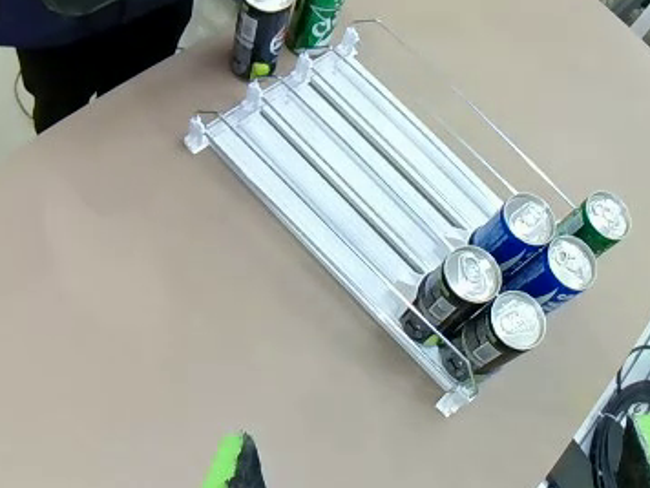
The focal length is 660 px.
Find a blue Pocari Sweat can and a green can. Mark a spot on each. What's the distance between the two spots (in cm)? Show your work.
Blue Pocari Sweat can: at (561, 273), depth ≈ 55.4 cm
Green can: at (601, 220), depth ≈ 59.4 cm
Gap across the image ≈ 6.9 cm
Depth gap = 59.4 - 55.4 = 4.0 cm
Distance = √(gap across the image² + depth gap²) = √(6.9² + 4.0²) = 8.0 cm
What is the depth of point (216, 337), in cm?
57.9
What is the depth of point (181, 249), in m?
0.601
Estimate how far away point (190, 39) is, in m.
1.797
